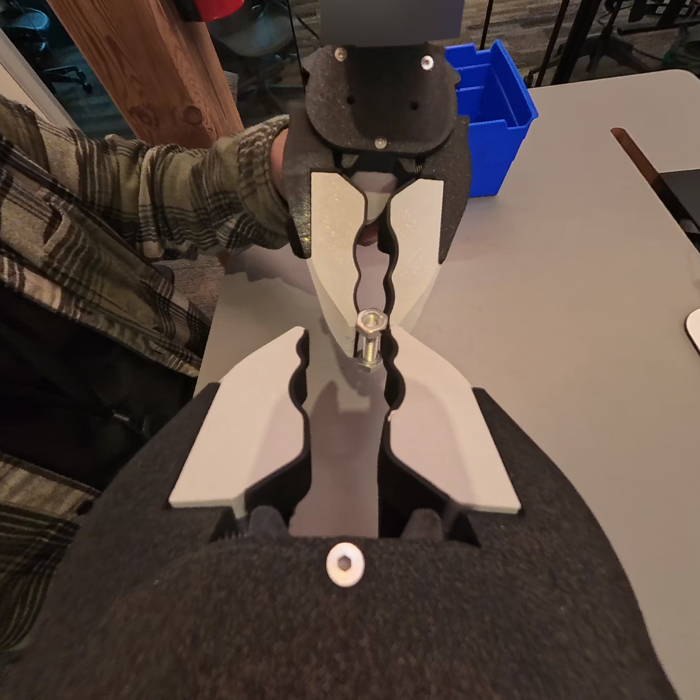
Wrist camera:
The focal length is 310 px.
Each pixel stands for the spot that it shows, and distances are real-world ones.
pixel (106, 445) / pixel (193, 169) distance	11 in
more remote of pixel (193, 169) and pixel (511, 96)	pixel (511, 96)
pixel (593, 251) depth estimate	15 in
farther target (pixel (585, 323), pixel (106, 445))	pixel (585, 323)
